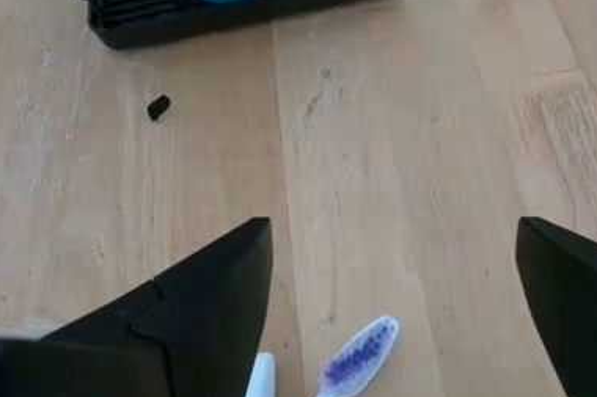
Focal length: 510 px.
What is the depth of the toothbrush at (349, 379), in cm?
15.9
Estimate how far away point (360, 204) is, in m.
0.205
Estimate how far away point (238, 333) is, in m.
0.082
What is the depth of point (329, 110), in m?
0.229
